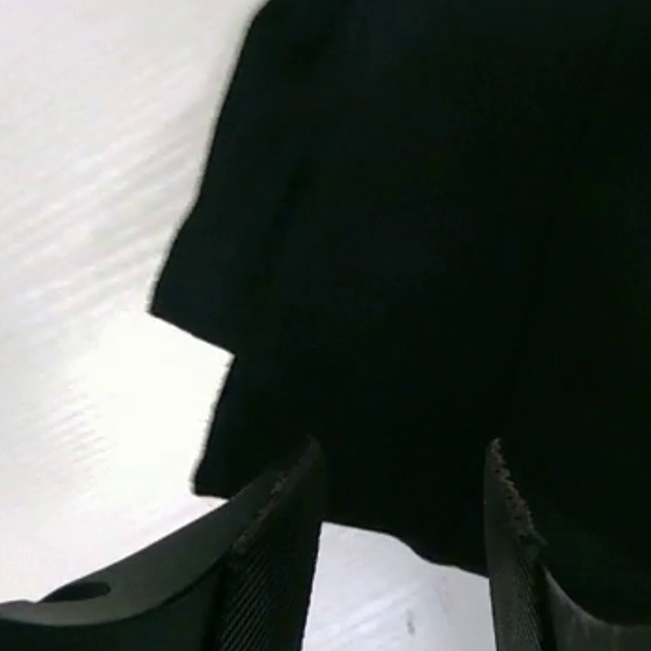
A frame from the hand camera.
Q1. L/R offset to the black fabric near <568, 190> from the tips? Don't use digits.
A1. right: five centimetres

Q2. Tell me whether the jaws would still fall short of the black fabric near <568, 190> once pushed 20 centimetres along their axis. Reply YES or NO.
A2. NO

